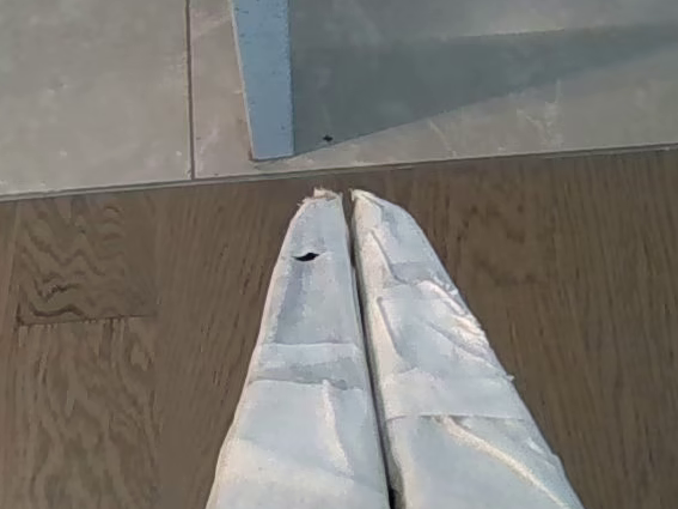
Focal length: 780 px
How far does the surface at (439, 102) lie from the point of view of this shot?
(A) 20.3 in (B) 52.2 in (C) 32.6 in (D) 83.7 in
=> (C) 32.6 in
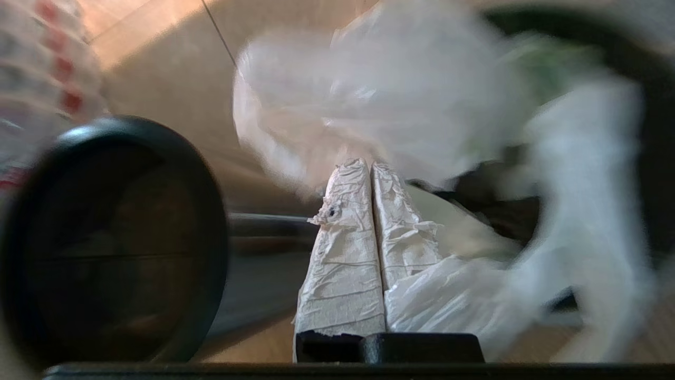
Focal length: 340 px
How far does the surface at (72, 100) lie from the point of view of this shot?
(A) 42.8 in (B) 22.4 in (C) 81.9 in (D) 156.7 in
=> (B) 22.4 in
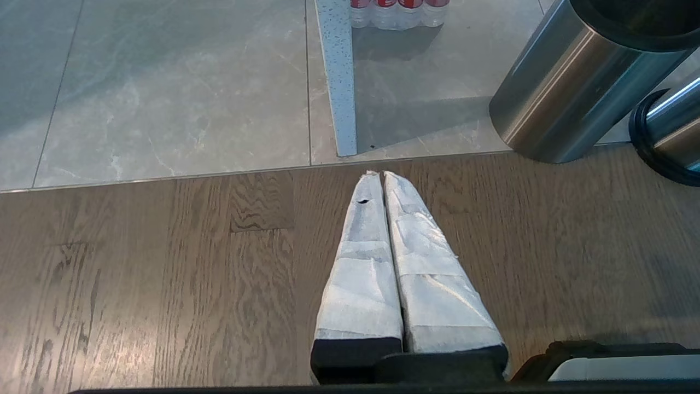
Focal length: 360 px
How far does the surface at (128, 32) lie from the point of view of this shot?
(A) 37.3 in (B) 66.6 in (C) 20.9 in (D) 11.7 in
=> (A) 37.3 in
